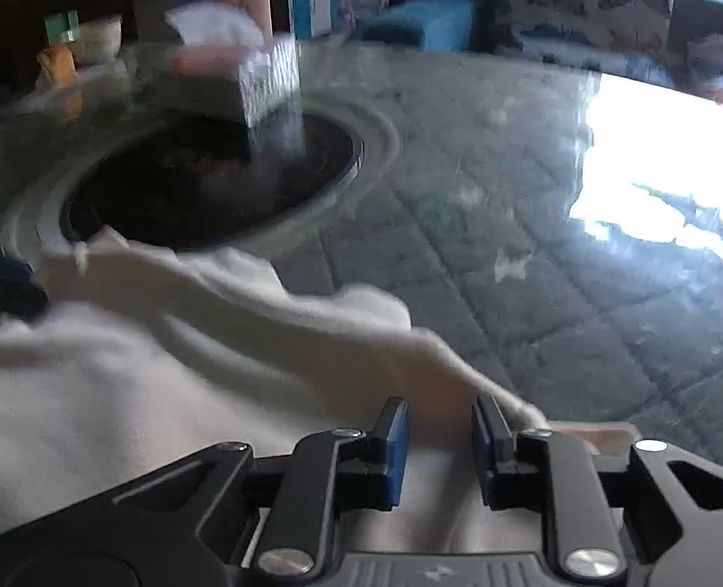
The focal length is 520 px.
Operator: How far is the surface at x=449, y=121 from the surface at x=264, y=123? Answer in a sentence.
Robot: distance from the surface at x=449, y=121 to the surface at x=264, y=123 is roughly 16.0 centimeters
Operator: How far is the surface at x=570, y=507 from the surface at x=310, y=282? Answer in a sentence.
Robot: distance from the surface at x=570, y=507 to the surface at x=310, y=282 is roughly 20.6 centimeters
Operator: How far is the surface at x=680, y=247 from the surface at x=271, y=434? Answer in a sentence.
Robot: distance from the surface at x=680, y=247 to the surface at x=271, y=434 is roughly 24.9 centimeters
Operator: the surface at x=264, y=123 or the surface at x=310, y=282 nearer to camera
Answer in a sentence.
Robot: Of the surface at x=264, y=123 and the surface at x=310, y=282, nearest the camera position is the surface at x=310, y=282.
